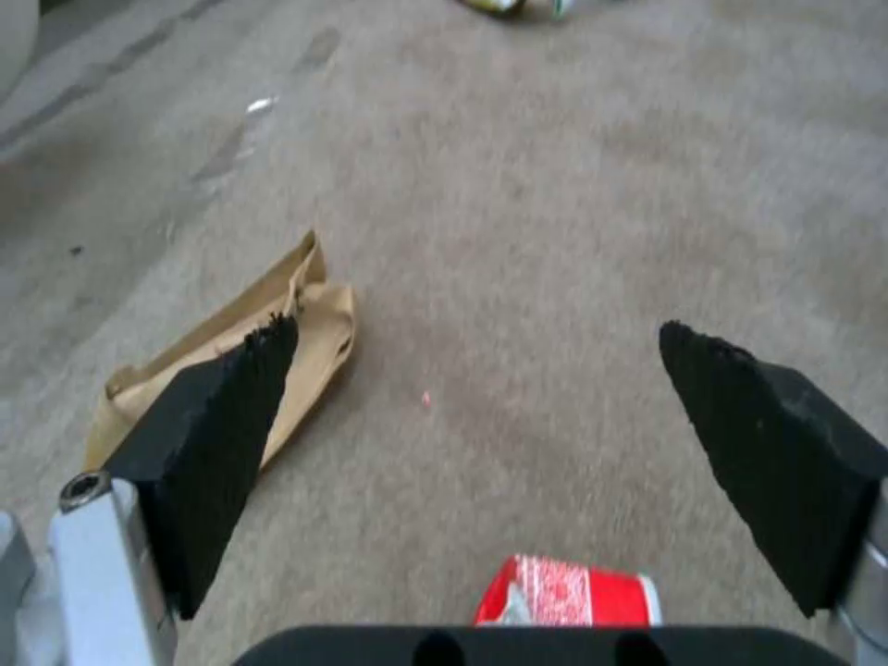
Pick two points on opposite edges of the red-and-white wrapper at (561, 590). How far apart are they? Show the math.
Physical size ≈ 8.3 cm
Edge pixels: (488, 589), (656, 592)
Size in pixels = sqrt((656 - 488)^2 + (592 - 589)^2) = 168 px
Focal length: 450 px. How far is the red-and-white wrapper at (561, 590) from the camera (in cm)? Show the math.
Distance from the camera = focal length * physical size / size in pixels = 450 * 8.3 / 168 = 22.2 cm
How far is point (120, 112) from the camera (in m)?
0.59
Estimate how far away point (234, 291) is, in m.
0.38
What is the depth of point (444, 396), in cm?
30.9
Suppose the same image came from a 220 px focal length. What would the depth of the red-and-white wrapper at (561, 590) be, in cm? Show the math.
Distance from the camera = focal length * physical size / size in pixels = 220 * 8.3 / 168 = 10.9 cm
